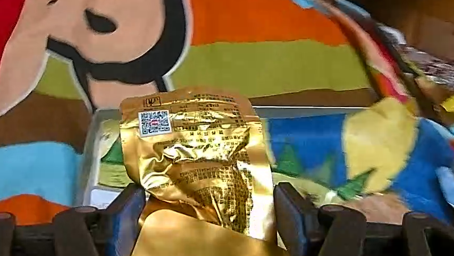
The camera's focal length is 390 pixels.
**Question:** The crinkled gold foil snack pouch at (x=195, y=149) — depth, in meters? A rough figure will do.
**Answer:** 0.15

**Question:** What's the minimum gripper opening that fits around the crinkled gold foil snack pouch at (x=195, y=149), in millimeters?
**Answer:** 55

